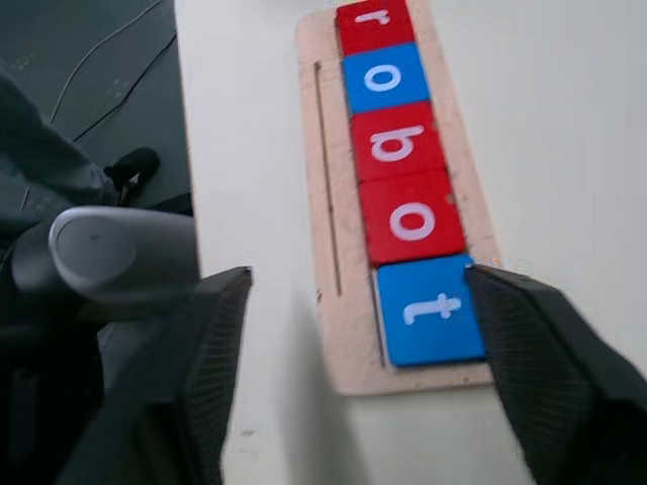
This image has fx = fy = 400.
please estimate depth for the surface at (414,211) 130 mm
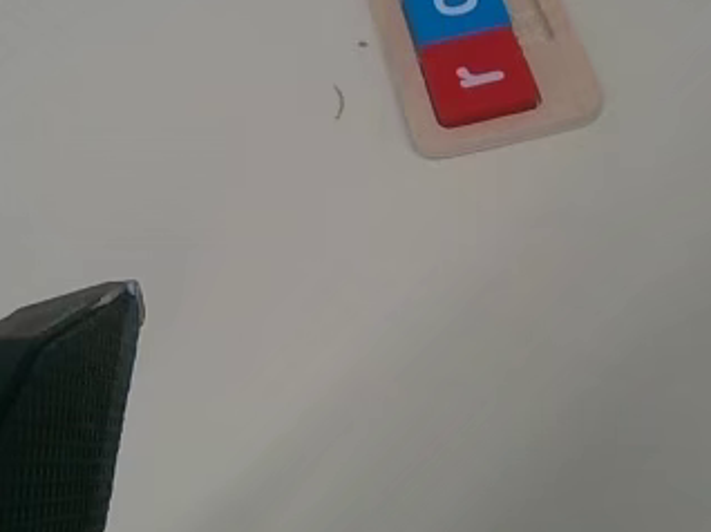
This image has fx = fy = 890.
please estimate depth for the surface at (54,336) 80 mm
